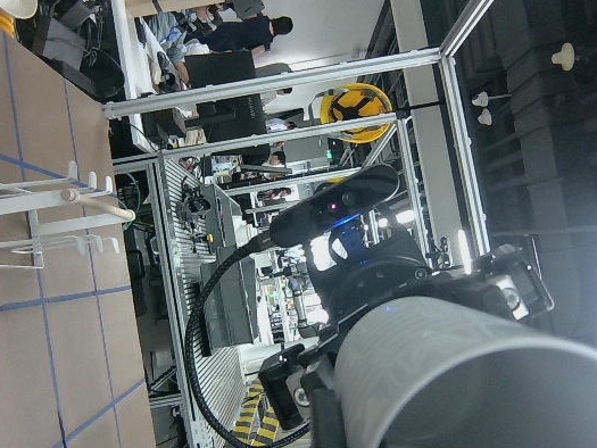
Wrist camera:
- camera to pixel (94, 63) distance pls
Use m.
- 1.327 metres
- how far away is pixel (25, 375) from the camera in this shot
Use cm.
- 80.1 centimetres
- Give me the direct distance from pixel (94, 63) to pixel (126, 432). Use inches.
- 35.1 inches
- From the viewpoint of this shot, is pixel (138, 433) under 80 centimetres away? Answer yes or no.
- No
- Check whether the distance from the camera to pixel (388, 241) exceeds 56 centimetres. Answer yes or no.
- No
